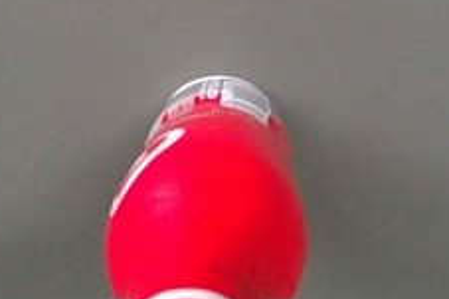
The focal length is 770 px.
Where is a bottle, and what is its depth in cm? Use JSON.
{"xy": [208, 226], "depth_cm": 16.1}
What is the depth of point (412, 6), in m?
0.29
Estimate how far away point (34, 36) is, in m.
0.29
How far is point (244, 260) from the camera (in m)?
0.16
